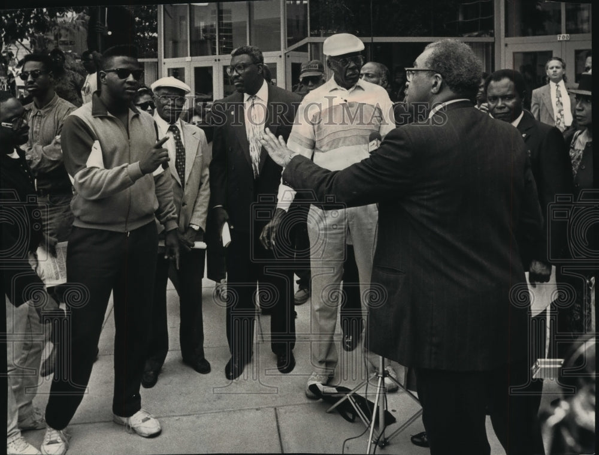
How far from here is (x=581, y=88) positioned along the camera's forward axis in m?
3.87

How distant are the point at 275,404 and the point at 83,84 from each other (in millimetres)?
1907

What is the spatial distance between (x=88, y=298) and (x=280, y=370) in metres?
1.05

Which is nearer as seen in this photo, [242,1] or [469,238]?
[469,238]

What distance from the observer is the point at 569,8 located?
151 inches

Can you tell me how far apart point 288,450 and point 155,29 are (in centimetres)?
225

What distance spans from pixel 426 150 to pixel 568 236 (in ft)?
4.33

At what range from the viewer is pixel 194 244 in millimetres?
3986

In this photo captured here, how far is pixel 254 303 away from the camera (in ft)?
13.1

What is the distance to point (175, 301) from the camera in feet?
13.0

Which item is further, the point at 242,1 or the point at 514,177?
the point at 242,1

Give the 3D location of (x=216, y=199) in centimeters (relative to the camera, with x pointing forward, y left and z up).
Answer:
(395, 44, 15)

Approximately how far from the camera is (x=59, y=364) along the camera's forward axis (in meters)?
3.85

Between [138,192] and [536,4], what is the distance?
224 centimetres

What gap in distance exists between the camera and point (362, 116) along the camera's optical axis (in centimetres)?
382

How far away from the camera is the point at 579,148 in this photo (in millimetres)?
3869

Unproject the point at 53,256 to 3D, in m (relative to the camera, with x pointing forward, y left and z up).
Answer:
(3.80, 1.24, -0.15)

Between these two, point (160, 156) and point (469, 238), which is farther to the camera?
point (160, 156)

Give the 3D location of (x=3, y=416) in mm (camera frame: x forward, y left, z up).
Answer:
(3840, 1511, -967)

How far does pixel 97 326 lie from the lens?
3.81m

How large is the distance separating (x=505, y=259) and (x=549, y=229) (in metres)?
0.82
